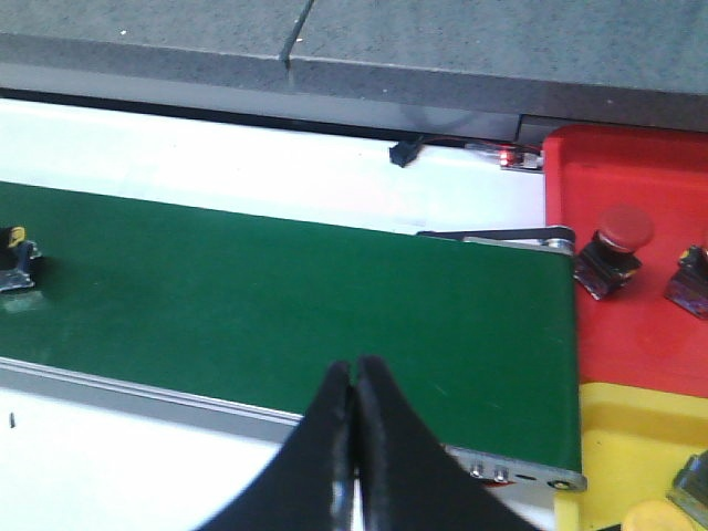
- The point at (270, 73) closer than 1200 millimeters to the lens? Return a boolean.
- true
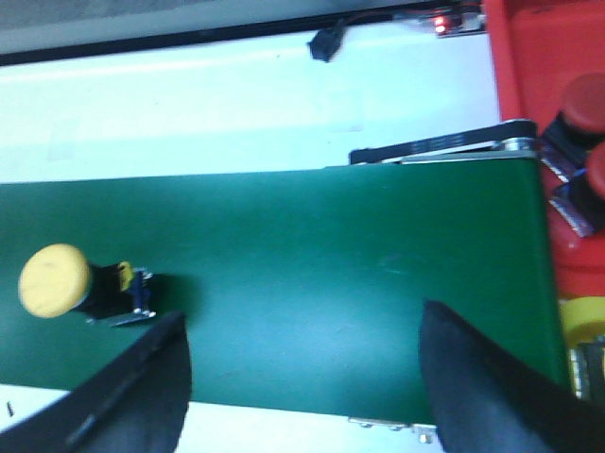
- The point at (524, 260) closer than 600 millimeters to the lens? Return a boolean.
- true
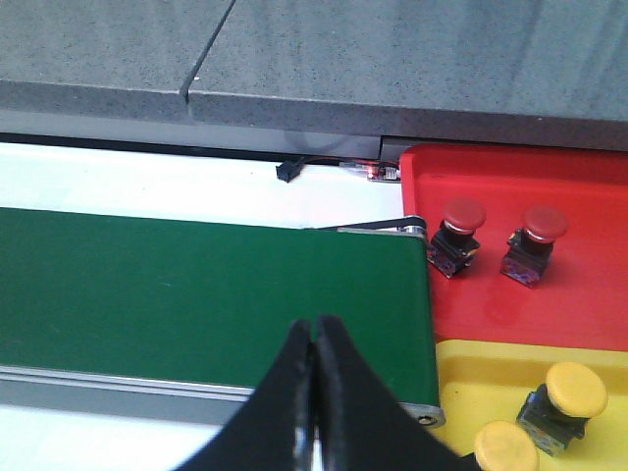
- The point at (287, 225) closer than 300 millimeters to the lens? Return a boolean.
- false
